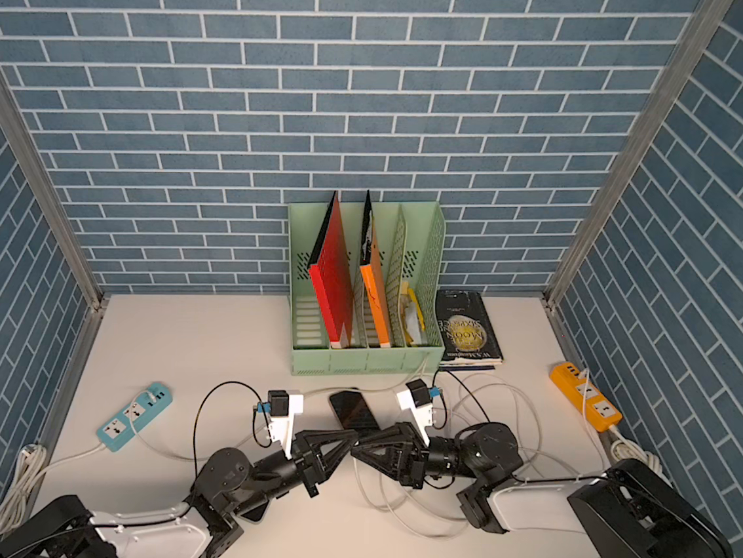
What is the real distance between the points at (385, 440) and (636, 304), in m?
0.647
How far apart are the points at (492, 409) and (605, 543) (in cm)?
56.4
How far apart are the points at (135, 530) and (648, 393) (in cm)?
95.7
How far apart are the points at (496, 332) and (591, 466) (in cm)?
35.5
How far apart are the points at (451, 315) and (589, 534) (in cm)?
71.9
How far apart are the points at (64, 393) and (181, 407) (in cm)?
29.9
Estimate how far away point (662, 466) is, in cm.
90.0
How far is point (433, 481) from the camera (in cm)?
73.9
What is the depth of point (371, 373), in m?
1.065
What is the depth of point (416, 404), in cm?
69.6
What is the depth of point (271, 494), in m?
0.676
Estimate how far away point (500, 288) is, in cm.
127.3
